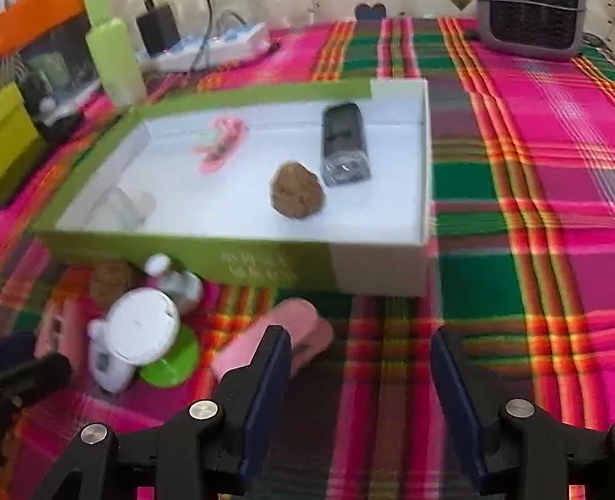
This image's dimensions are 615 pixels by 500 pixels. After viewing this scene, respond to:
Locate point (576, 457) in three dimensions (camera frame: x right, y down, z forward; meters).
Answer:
(0.054, 0.044, 0.056)

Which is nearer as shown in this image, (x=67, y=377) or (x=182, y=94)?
(x=67, y=377)

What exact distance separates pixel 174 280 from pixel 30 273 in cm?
16.3

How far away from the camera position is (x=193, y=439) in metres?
0.07

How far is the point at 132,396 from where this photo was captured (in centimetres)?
15.8

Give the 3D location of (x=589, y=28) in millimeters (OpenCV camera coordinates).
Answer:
(430, -353, 401)

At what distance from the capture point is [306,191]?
0.627 feet

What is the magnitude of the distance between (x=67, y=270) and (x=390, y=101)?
0.25m

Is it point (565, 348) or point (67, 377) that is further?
point (67, 377)

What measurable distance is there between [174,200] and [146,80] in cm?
32.2

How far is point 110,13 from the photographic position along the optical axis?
0.32 meters

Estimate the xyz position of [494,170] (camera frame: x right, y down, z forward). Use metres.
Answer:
(0.111, -0.048, 0.206)

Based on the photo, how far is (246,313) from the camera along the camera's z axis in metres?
0.17

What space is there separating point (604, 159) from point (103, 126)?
485 mm

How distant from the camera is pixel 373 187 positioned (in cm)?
21.4

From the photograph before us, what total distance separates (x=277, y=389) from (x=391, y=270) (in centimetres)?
7.4

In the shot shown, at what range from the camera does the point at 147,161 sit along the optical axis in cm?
29.0

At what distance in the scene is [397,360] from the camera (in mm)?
145

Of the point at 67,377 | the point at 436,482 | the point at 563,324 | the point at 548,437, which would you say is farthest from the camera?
the point at 67,377

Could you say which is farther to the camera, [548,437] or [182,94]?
[182,94]

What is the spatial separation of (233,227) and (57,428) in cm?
15.2

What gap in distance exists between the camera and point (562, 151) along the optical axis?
20.6cm

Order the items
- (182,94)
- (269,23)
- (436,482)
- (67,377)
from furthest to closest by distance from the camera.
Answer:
(269,23)
(182,94)
(67,377)
(436,482)
